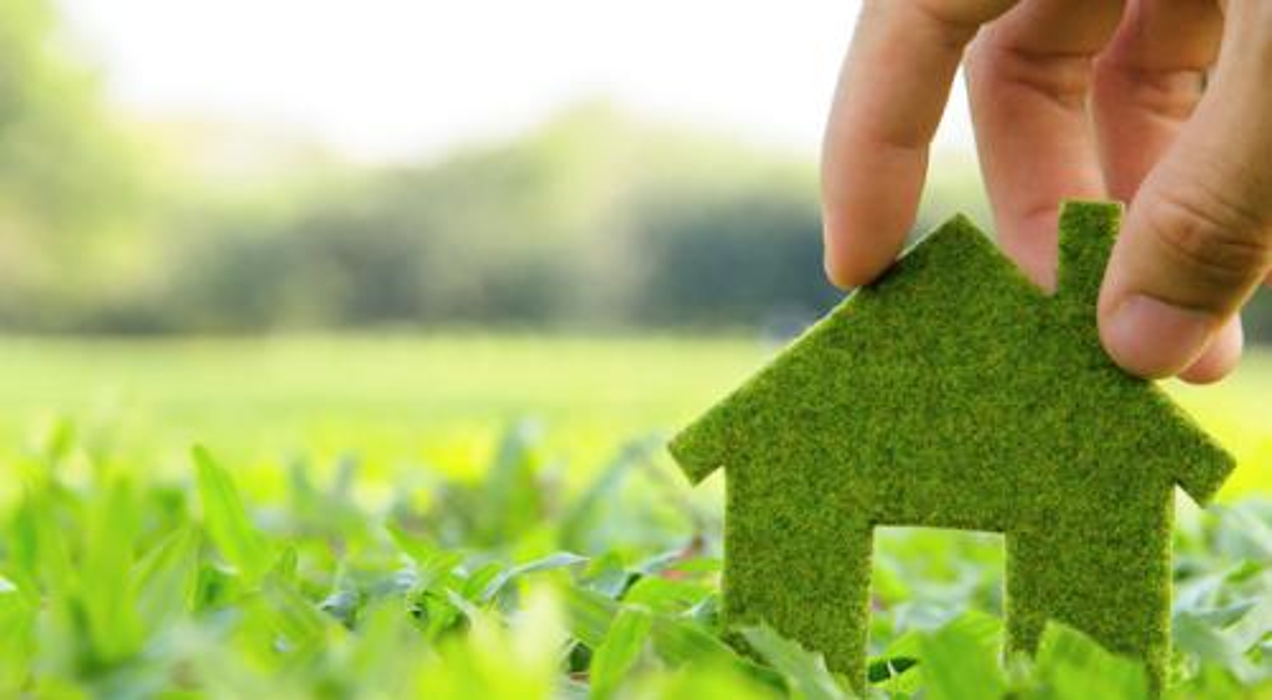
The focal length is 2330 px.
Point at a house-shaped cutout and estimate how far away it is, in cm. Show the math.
Position in the image: (955, 449)
Edges: (685, 469), (1204, 434)
Apparent size = √((1204 − 685)² + (469 − 434)²) = 520 px
Physical size ≈ 8.6 cm
Depth = focal length × physical size / apparent size = 2330 × 8.6 / 520 = 38.5 cm
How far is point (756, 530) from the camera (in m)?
0.385
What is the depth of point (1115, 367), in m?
0.383
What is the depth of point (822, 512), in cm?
38.4
